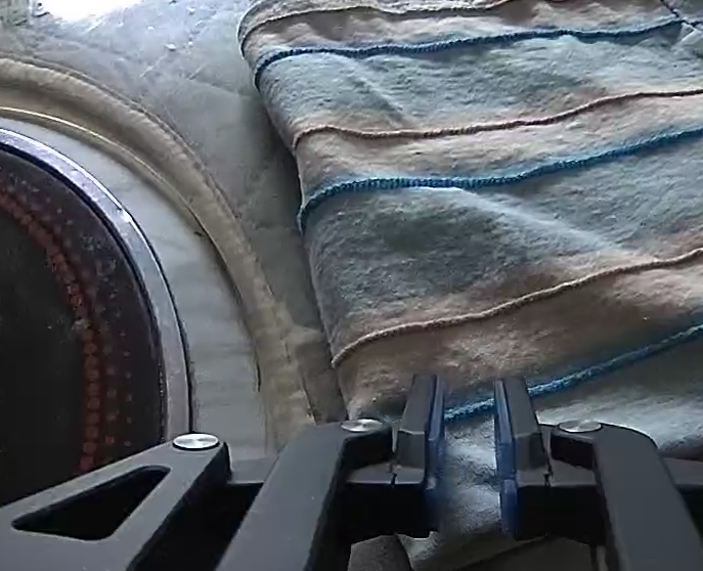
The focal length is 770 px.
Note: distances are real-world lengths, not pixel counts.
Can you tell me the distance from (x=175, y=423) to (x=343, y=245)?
0.209 ft

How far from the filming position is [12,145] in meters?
0.250

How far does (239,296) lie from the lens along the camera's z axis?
0.216 m

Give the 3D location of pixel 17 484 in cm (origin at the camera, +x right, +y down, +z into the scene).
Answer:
(-8.7, 5.2, 17.9)

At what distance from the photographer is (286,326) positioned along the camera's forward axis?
209mm

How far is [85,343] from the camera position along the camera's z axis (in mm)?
206

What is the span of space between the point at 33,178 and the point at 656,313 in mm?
200

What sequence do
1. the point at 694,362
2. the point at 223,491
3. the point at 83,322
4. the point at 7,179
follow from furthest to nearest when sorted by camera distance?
the point at 7,179 → the point at 83,322 → the point at 694,362 → the point at 223,491

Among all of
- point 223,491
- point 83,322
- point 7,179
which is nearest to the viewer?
point 223,491

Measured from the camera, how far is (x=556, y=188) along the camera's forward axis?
0.214 metres

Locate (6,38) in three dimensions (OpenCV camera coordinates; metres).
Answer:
(-0.147, -0.098, 0.284)

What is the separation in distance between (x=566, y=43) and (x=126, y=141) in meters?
0.160

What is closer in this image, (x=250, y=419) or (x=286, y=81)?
(x=250, y=419)

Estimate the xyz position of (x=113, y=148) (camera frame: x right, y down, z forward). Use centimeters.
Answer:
(-8.3, -4.5, 25.2)

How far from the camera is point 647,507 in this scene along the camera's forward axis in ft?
0.263

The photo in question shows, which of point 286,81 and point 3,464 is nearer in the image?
point 3,464

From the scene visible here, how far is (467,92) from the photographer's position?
0.789ft

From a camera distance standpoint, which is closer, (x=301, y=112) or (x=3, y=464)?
(x=3, y=464)

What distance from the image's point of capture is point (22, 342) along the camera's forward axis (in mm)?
205

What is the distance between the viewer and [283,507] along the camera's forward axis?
86mm

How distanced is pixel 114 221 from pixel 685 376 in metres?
0.173

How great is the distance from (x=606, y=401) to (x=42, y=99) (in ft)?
0.724

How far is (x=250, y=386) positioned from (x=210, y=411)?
13mm
